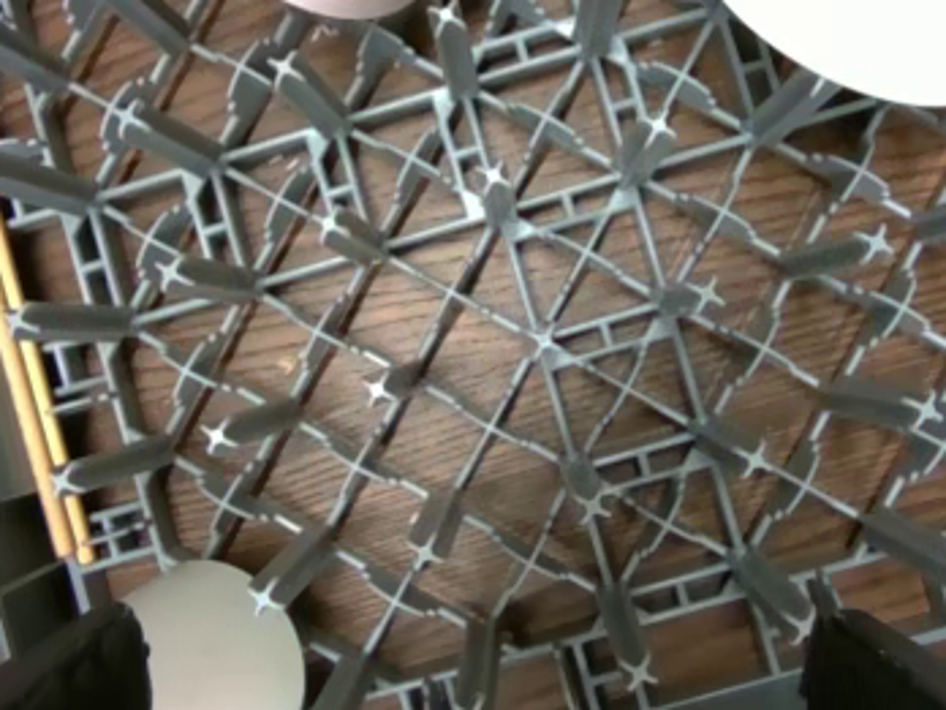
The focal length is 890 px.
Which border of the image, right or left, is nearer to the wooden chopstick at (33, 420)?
left

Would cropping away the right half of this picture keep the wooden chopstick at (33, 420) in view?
yes

